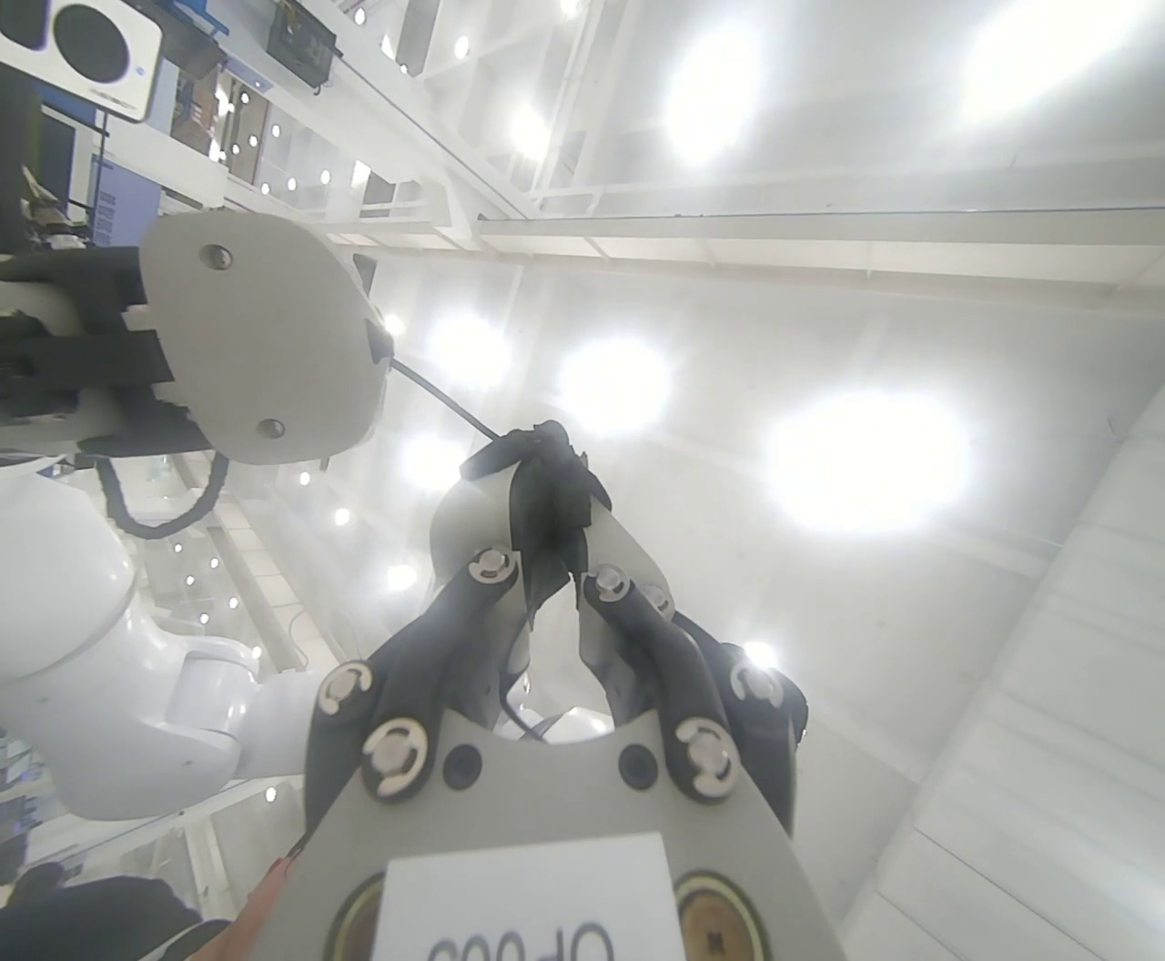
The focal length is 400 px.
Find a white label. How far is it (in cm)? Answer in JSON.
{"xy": [601, 899], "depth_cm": 5.0}
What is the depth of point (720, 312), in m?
4.846
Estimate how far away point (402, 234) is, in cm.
591.0
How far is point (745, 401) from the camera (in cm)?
481.8
